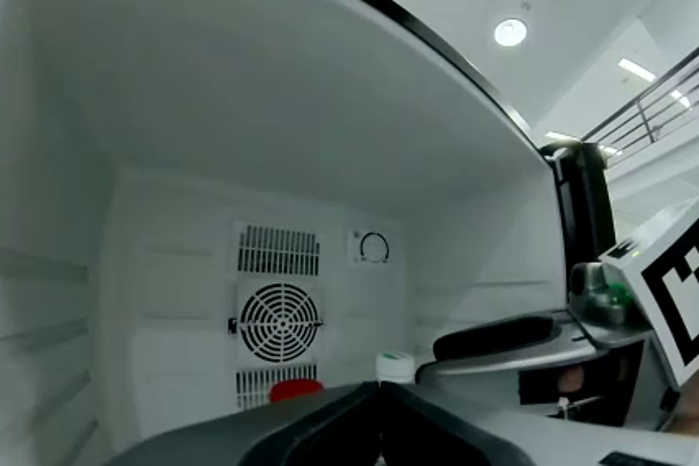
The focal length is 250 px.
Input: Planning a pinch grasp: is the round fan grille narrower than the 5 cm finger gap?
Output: no
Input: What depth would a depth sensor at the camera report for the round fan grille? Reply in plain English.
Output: The estimated depth of the round fan grille from the camera is 22.9 cm.
